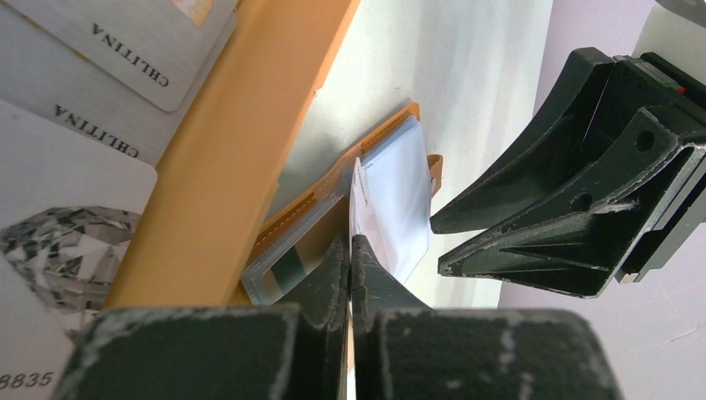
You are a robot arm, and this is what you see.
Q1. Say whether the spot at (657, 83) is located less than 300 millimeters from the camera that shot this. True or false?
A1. true

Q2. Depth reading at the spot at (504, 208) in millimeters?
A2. 210 millimeters

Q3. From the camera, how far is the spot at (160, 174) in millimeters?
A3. 92 millimeters

